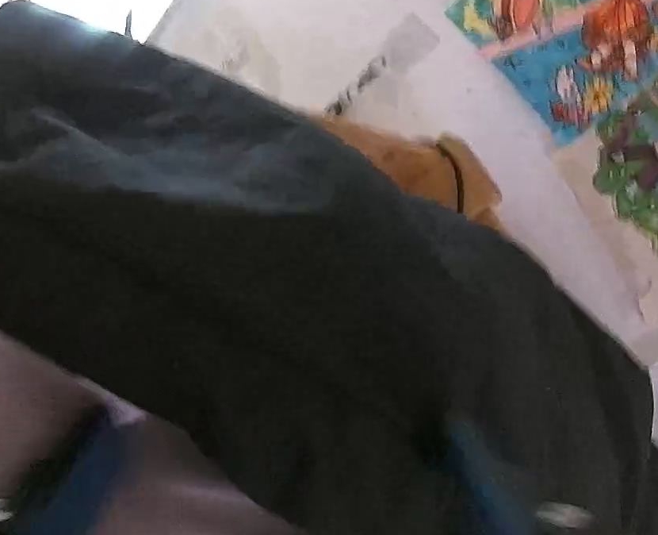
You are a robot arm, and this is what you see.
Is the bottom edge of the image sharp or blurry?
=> Blurry, out of focus
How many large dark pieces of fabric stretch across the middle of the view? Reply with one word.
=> One
How far does the spot at (441, 34) lie from the point of view of this shot?
=> 23.5in
How far away from the viewer does the spot @ (232, 256) sit?
=> 4.1in
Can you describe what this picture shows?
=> A large dark cloth is spread diagonally across the view, with a tan item behind it, a pale wall with colorful pictures at the upper right, and blurry blue gripper tips at the bottom.
Is the spot at (526, 36) or the spot at (307, 413) the nearer one?
=> the spot at (307, 413)
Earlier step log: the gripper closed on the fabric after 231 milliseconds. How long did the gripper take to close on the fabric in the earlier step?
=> It took 231 milliseconds to close on the fabric.
